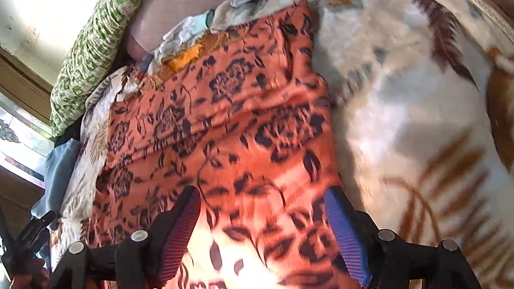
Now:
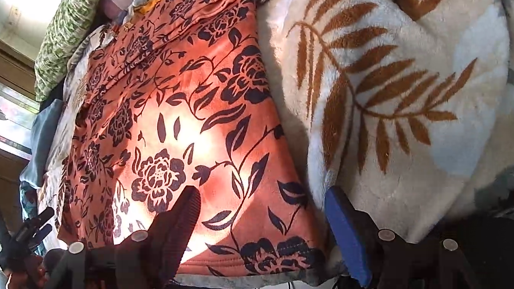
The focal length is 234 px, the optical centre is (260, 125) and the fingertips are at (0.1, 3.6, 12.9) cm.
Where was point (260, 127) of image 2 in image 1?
out of view
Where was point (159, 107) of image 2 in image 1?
[211, 231]
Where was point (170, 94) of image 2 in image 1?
[227, 222]
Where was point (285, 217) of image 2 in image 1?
out of view
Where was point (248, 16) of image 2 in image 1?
[325, 131]
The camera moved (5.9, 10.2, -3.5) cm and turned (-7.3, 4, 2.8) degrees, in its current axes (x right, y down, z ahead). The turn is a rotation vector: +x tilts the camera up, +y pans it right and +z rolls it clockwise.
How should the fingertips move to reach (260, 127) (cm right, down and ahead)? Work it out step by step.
Match in image 1: out of view, so can't triangulate
Depth ≈ 17.9 cm
Right of the camera = (x - centre x) * depth / focal length = (260 - 260) * 17.9 / 234 = 0.0 cm
Down from the camera = (y - centre y) * depth / focal length = (127 - 125) * 17.9 / 234 = 0.2 cm
Offset = (right, down, depth) - fingertips = (0.0, 0.2, 17.9) - (0.1, 3.6, 12.9) = (-0.1, -3.4, 5.0) cm
Would closing now pinch that exact spot? no
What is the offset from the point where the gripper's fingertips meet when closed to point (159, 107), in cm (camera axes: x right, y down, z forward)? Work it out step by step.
Match in image 1: (211, 231)
Lens distortion: too large to triangulate
Depth ≈ 25.3 cm
Right of the camera ≈ -11.7 cm
Down from the camera ≈ -2.1 cm
Offset = (right, down, depth) - fingertips = (-11.7, -2.1, 25.3) - (0.1, 3.6, 12.9) = (-11.8, -5.7, 12.4) cm
Would closing now pinch that exact spot? no
